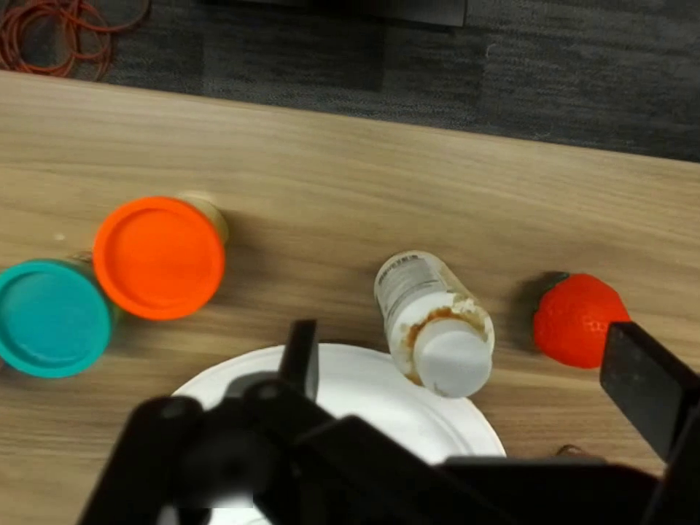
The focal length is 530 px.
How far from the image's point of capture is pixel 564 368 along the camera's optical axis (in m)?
0.30

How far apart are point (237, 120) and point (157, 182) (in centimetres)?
5.0

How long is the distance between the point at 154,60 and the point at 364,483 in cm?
136.8

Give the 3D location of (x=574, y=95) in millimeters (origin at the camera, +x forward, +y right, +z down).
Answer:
(1316, 556, -413)

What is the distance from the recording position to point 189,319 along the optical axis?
283 mm

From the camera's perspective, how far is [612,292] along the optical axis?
0.26 meters

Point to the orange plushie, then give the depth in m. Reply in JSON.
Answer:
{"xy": [581, 321], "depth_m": 0.246}

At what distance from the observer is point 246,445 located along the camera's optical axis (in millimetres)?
112

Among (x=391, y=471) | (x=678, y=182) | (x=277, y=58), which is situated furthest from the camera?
(x=277, y=58)

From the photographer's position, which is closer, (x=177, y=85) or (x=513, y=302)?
(x=513, y=302)

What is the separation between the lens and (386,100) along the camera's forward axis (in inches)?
51.37

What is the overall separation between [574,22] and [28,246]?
4.437 feet

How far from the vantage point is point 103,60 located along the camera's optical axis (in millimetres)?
1259

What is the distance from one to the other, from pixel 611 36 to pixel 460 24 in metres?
0.38

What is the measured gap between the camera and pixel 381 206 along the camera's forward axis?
27.2 centimetres

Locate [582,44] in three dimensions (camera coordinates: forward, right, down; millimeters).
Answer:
(1290, 564, -531)

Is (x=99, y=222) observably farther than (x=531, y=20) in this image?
No

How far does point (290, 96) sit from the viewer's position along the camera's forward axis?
1294mm
